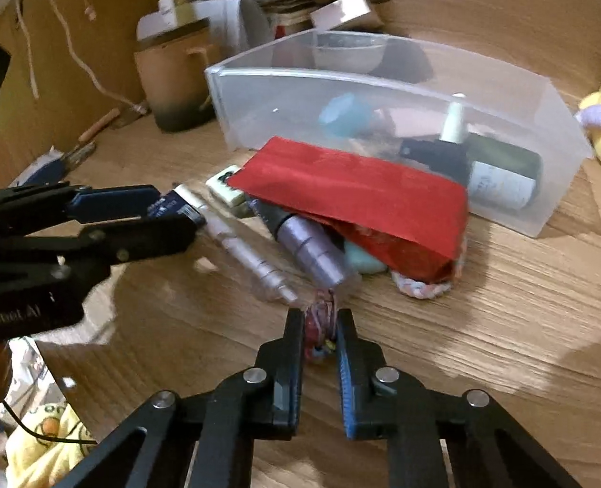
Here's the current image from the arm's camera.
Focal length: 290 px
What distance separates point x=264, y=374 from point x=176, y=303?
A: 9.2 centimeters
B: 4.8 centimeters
A
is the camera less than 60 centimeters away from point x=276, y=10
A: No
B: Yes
B
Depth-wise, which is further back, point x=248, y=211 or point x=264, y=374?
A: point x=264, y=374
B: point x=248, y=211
B
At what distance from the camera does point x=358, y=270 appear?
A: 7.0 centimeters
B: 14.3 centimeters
B
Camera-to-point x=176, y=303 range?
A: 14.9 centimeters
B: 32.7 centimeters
A
